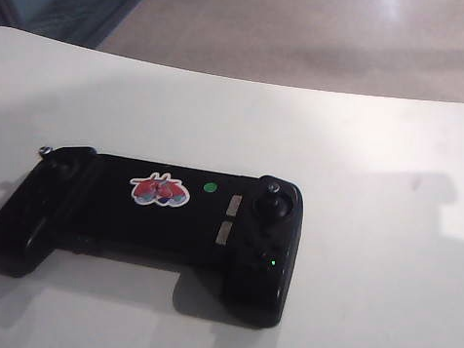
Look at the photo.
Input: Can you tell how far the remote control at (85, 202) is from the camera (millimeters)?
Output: Approximately 336 millimeters.
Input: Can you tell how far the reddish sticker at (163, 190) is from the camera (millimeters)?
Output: Approximately 342 millimeters.
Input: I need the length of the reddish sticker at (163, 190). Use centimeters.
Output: Approximately 4.2 centimeters.
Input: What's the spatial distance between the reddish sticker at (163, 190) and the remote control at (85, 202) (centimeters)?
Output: Approximately 5.8 centimeters.
